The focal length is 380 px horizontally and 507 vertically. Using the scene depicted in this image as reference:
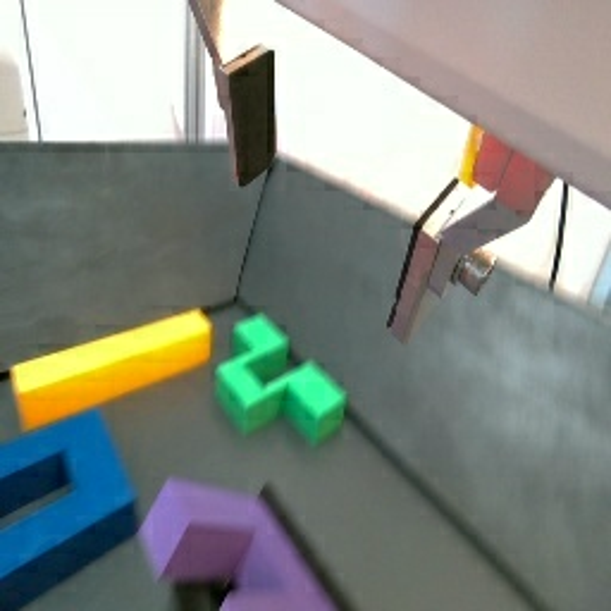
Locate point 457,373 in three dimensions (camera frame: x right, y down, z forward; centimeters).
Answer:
(16.9, 5.2, 39.6)

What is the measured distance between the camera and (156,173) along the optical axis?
1.788 ft

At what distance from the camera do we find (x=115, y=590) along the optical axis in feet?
0.891

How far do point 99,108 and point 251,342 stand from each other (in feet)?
2.422

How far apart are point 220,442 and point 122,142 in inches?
14.04

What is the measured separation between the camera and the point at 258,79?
5.52 inches

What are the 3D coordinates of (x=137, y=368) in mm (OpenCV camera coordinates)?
(-180, 51, 416)

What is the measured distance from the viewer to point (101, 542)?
0.282 meters

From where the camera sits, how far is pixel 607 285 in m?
0.394

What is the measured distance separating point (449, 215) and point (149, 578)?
293 millimetres

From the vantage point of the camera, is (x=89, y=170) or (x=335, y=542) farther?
(x=89, y=170)

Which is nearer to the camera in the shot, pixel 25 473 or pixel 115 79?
pixel 25 473

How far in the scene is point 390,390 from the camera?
1.392 feet

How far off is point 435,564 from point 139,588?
242 mm

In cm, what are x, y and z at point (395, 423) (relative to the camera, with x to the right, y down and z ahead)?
(10.6, 9.5, 40.8)

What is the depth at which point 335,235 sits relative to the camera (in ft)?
1.771

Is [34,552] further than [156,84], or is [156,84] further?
[156,84]

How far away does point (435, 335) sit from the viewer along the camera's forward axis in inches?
16.55

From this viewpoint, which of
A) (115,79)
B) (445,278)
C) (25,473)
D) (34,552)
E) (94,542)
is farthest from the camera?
(115,79)

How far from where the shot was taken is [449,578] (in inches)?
12.34

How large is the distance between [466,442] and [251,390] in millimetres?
222

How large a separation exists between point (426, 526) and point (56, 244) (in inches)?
18.80

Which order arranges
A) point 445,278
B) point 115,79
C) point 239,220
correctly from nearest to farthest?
point 445,278 → point 239,220 → point 115,79
